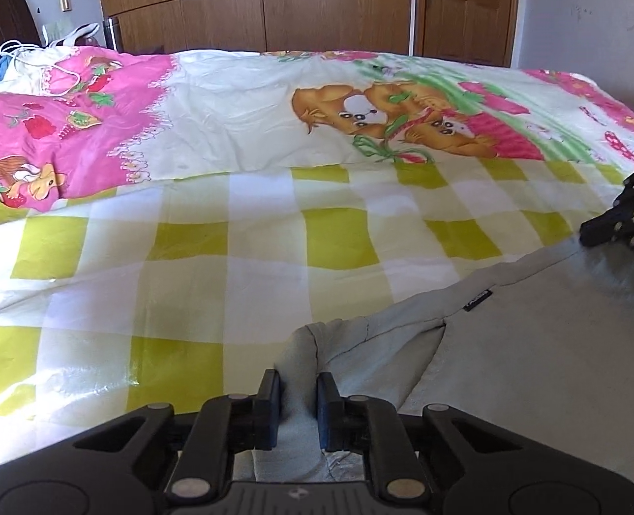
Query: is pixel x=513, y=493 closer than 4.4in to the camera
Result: Yes.
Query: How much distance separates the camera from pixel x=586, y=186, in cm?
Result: 37.9
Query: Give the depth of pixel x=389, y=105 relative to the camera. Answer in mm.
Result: 543
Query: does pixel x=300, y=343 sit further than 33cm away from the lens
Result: No.
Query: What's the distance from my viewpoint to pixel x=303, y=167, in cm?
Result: 35.7
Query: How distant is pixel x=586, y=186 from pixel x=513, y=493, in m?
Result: 0.477
